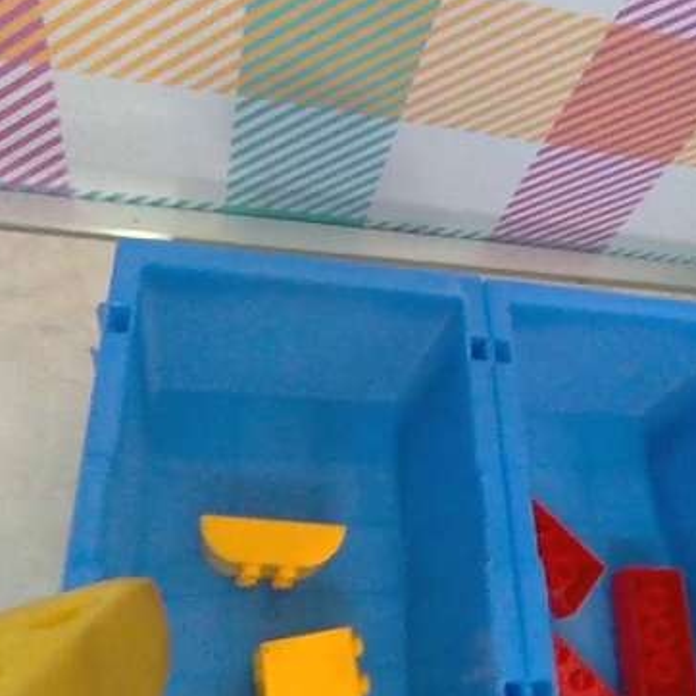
[request] Does a band rising from the image's bottom edge touch the yellow lego near column 308, row 675 before it touches the yellow-orange lego near column 252, row 550?
[reply] yes
[request] Relative to the yellow-orange lego near column 252, row 550, which way, left or right in the camera view, is the gripper's sideways misalignment?
[reply] right
